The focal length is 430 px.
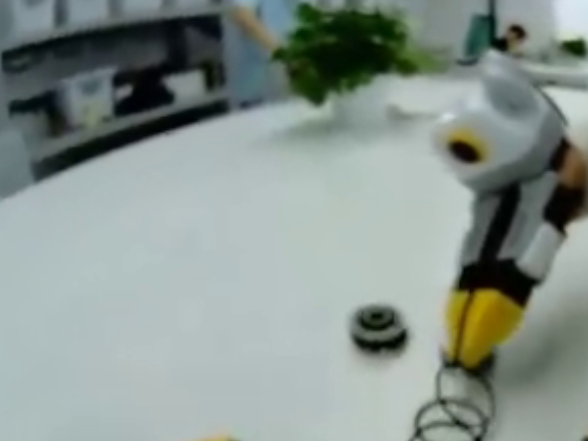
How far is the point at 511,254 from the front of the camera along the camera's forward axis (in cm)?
23.5

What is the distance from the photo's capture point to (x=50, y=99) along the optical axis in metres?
2.27

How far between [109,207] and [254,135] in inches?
17.89

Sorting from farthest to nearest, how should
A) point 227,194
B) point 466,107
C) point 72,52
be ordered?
point 72,52
point 227,194
point 466,107

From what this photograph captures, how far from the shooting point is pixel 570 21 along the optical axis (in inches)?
152.14

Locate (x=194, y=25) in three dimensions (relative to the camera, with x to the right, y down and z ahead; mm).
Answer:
(-790, -1403, 2925)

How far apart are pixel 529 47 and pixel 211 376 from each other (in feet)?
17.05

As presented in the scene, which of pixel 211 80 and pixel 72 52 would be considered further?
pixel 211 80

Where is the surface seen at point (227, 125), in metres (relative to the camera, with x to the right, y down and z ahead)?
(-0.198, -0.270, 1.229)

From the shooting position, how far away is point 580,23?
12.445 feet

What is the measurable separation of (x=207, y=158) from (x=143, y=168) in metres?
0.15

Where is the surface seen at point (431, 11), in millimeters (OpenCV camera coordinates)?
(1534, -2575, 4666)

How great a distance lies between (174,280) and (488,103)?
1.127ft

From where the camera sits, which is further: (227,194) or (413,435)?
(227,194)

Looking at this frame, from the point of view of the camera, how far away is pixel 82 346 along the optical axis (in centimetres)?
35.5

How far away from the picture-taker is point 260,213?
58.5 centimetres

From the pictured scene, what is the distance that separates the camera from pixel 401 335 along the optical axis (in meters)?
0.30

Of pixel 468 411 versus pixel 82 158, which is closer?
pixel 468 411

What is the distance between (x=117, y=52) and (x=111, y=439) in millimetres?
2842

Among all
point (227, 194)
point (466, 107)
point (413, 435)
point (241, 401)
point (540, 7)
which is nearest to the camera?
point (413, 435)

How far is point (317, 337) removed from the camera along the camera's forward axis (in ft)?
1.08

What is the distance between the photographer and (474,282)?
0.847 ft

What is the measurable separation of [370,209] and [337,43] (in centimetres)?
49.6
